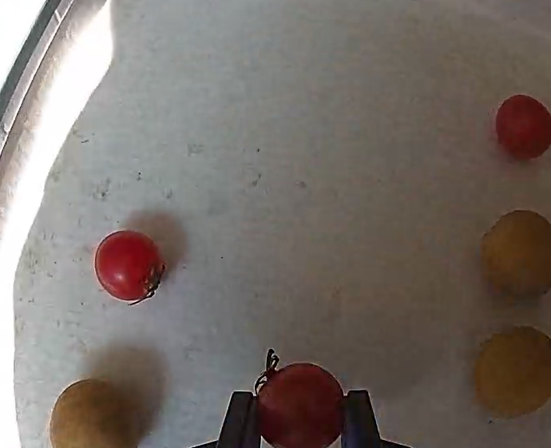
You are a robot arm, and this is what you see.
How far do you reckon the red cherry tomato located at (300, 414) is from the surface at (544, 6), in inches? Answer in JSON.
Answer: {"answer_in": 7.9}
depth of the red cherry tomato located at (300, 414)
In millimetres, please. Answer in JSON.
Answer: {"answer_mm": 109}
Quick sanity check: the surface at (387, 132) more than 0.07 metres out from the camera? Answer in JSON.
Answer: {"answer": true}
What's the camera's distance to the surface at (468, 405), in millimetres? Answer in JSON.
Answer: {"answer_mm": 138}
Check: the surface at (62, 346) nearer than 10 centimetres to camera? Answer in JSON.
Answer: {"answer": false}
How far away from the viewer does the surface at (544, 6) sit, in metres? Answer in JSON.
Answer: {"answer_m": 0.185}
